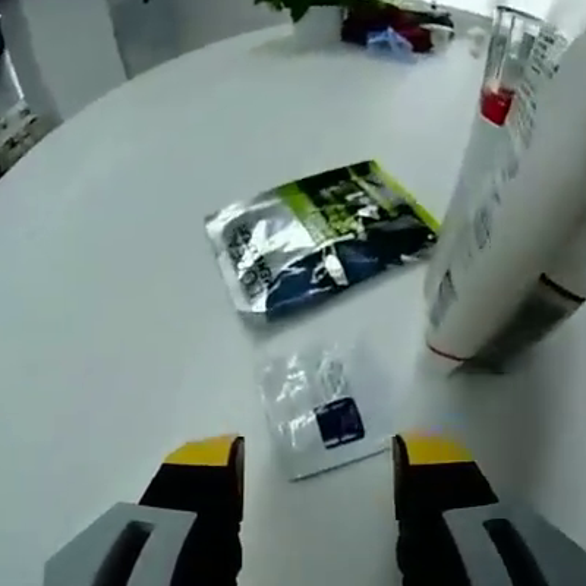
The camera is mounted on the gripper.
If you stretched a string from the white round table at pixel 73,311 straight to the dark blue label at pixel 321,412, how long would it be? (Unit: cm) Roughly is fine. approximately 21 centimetres
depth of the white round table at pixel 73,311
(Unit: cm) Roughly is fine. approximately 20 centimetres
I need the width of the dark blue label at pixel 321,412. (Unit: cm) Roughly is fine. approximately 2 centimetres
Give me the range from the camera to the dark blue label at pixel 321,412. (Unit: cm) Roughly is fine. approximately 15 centimetres
